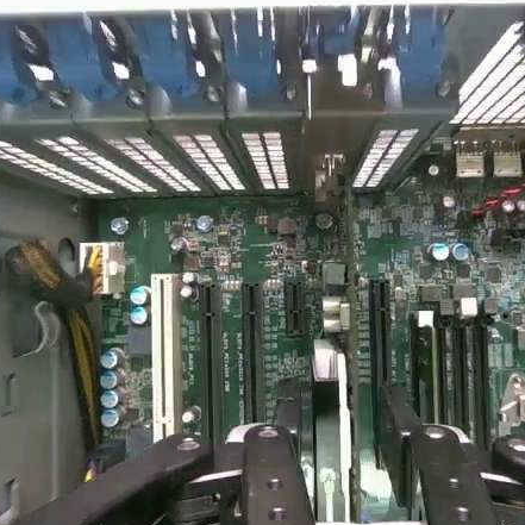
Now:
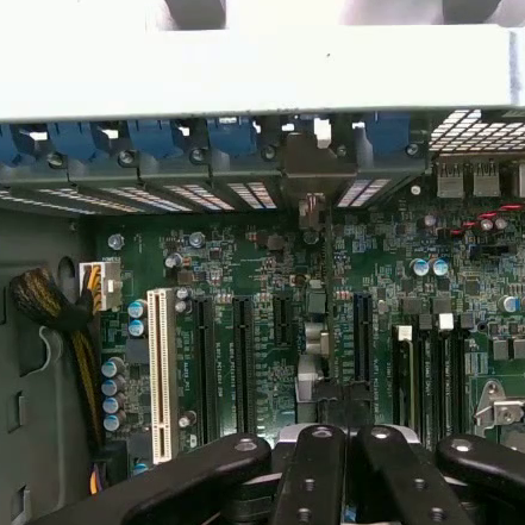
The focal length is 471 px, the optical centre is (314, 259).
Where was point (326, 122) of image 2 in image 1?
[351, 57]
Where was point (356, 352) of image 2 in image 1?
[372, 342]
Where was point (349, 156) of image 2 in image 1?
[376, 95]
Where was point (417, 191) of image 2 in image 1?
[435, 171]
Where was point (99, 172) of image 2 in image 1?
[106, 111]
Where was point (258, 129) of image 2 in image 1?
[279, 68]
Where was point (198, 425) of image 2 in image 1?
[203, 422]
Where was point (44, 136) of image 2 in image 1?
[47, 72]
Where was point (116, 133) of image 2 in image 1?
[126, 71]
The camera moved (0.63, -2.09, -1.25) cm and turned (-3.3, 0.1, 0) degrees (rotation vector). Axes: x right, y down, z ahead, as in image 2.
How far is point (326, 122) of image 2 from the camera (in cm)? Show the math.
Same point in image 1: (351, 57)
Lens distortion: small
With the camera's turn undone = (351, 57) rotated by (3.3, -0.1, 0) degrees = (351, 24)
Shift in y = 24 - 122 = -98 px
Pixels from centre = 24 - 259 = -235 px
Depth = (focal length × move down - pixels from centre × move ahead) / shift = (471 × (-2.09) - (-235) × (-1.25)) / (-98) = (-984.39 - 293.75) / (-98) = -1278.14 / (-98) = 13.0 cm
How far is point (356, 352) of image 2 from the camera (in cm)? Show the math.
Same point in image 1: (372, 342)
Lens distortion: small
With the camera's turn undone = (372, 342) rotated by (3.3, -0.1, 0) degrees = (371, 314)
Shift in y = 314 - 352 = -38 px
Pixels from centre = 314 - 259 = 55 px
Depth = (focal length × move down - pixels from centre × move ahead) / shift = (471 × (-2.09) - 55 × (-1.25)) / (-38) = (-984.39 - (-68.75)) / (-38) = -915.64 / (-38) = 24.1 cm
